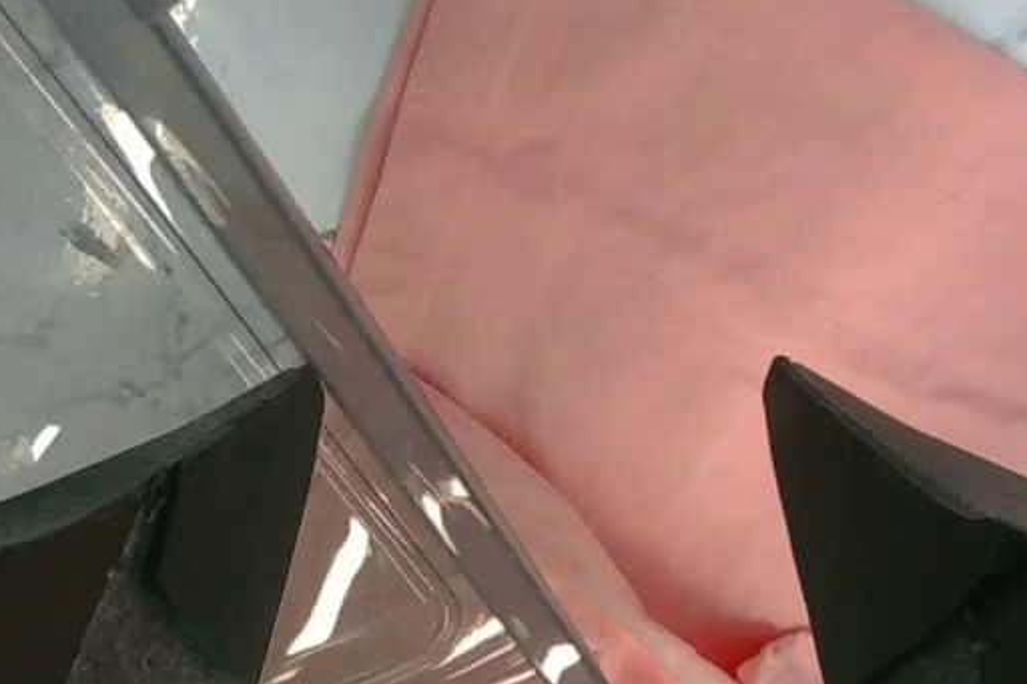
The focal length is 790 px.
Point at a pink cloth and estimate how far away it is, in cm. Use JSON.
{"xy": [676, 155], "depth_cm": 22.8}
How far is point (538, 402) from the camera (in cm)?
25.9
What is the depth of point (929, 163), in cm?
24.4
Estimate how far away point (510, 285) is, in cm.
23.8
